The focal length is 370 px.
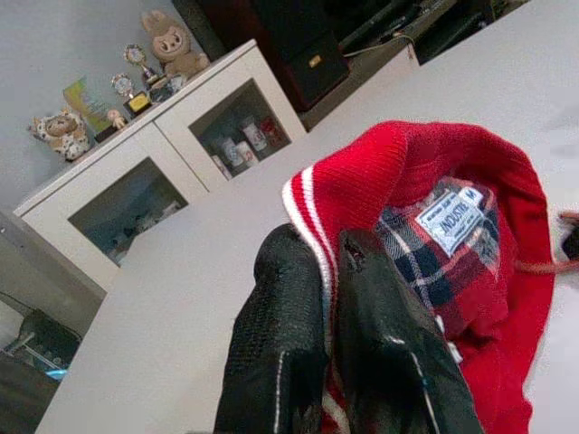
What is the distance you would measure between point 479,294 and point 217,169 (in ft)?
3.272

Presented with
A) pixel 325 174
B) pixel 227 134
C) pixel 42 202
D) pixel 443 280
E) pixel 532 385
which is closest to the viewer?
pixel 325 174

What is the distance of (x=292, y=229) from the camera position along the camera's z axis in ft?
0.281

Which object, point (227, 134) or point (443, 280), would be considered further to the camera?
point (227, 134)

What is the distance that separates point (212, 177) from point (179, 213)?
0.266 m

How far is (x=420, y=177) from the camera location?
14.3 centimetres

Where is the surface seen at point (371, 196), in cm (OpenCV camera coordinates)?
(2.1, -0.6, 10.0)

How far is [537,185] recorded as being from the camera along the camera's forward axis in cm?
20.2

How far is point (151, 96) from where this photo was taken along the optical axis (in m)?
1.046

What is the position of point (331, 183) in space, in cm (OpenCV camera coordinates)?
(1.0, -0.8, 9.1)

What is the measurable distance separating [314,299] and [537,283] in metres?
0.213

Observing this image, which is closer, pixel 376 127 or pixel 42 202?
pixel 376 127

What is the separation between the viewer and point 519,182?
0.195m

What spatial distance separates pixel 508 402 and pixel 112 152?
982 mm

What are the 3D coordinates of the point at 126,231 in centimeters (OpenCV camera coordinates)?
(-48.1, 4.2, 104.9)

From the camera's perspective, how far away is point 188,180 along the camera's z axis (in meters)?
1.044

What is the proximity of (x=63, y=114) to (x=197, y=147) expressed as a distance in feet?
1.605

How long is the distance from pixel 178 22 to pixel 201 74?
428mm

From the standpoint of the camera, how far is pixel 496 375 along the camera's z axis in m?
0.172

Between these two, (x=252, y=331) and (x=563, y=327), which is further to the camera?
(x=563, y=327)

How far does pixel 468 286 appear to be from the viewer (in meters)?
0.145

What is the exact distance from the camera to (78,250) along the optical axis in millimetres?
929

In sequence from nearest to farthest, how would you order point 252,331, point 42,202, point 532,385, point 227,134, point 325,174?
point 252,331, point 325,174, point 532,385, point 42,202, point 227,134
